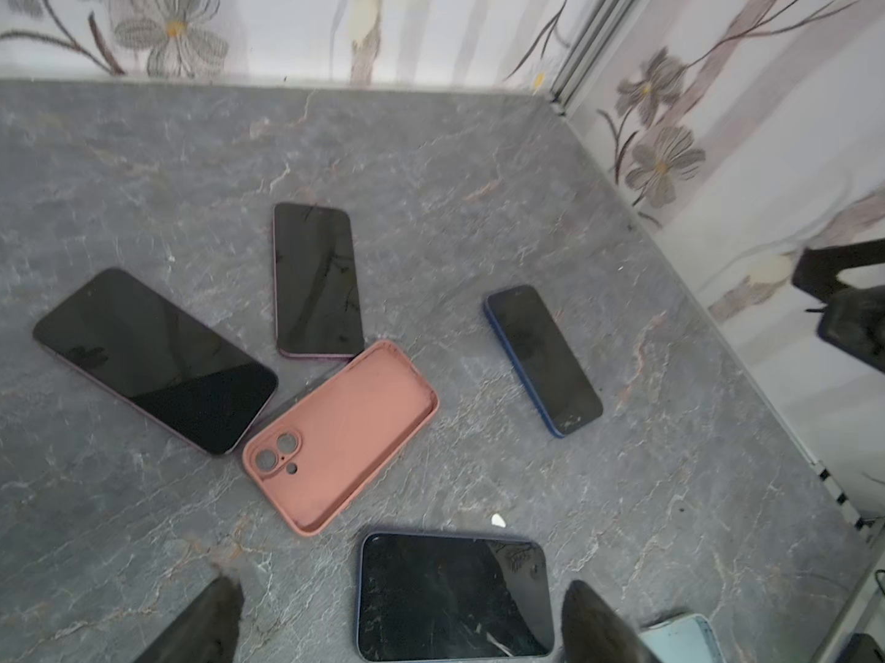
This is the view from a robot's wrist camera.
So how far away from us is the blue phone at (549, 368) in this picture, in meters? 0.398
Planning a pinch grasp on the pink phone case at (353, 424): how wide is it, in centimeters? 7.7
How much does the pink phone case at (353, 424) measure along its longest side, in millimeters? 150
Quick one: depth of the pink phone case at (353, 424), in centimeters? 31.7
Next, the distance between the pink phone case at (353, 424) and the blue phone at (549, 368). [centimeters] 20.1
